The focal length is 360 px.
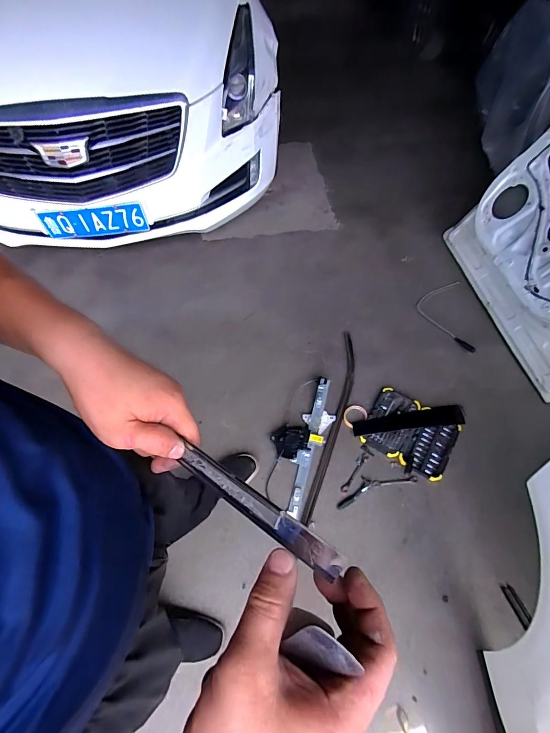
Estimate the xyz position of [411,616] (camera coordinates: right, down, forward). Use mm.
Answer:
(407, 747, 1074)

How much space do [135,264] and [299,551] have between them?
1807 millimetres

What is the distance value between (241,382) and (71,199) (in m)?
1.02

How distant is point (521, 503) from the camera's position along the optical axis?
1170 mm

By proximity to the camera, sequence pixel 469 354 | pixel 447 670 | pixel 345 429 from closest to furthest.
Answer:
pixel 447 670
pixel 345 429
pixel 469 354

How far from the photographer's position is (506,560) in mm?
1116

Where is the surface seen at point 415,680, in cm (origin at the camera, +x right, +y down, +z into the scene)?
(38.6, 86.4, 99.1)

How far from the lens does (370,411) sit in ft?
4.60

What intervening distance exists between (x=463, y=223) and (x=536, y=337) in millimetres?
697

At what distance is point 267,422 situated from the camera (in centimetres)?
141.2

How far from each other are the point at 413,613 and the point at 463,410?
0.71 meters

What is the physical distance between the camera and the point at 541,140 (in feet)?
4.70

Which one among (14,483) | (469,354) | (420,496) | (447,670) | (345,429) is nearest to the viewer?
(14,483)

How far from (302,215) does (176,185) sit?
75.8 centimetres

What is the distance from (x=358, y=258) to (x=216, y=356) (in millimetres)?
866

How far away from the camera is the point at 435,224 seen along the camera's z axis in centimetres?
189.7

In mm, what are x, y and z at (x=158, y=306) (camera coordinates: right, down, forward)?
(-568, -290, 1752)

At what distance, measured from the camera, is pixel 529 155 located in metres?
1.48

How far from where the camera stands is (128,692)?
1.262 feet

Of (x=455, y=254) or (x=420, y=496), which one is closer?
(x=420, y=496)

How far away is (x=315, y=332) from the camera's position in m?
1.61

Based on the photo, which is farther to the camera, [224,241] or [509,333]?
[224,241]

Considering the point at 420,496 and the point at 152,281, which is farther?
the point at 152,281
